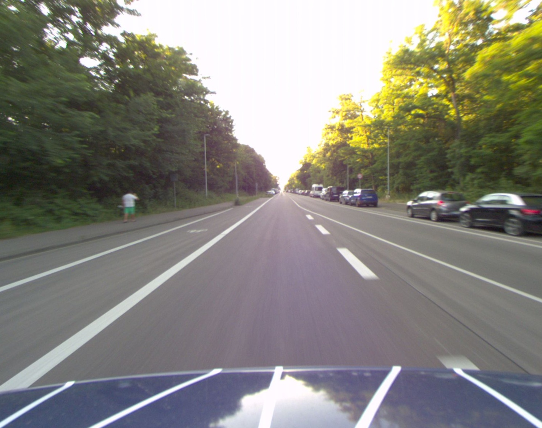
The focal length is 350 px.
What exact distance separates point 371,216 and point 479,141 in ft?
39.6

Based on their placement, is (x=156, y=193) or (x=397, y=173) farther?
(x=397, y=173)

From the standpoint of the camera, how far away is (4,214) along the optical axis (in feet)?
46.2

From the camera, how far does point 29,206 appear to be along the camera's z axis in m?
15.8

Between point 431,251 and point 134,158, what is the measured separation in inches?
755

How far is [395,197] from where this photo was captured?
132 feet

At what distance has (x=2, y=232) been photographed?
12974mm

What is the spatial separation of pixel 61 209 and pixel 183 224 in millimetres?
5757

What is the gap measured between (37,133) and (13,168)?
80.3 inches

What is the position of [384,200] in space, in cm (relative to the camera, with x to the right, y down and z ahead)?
(1333, -163, 4004)

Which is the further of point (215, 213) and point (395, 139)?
point (395, 139)

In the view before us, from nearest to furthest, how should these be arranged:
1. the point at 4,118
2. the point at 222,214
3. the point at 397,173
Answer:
the point at 4,118 < the point at 222,214 < the point at 397,173

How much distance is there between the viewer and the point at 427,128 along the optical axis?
31755mm

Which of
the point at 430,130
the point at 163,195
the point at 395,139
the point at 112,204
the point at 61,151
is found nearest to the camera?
the point at 61,151

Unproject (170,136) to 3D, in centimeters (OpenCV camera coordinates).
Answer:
(-700, -550, 2425)

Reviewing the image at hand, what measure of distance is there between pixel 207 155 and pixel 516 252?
147ft

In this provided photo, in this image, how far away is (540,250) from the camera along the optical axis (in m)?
9.41

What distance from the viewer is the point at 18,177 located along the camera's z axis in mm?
15817

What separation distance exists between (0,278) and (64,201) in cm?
1029

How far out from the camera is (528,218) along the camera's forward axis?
10.7 meters

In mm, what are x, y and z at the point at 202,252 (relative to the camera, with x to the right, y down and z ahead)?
(-1881, 1047, 9772)

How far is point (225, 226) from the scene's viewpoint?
1642cm

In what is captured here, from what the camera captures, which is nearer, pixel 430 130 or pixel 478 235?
pixel 478 235
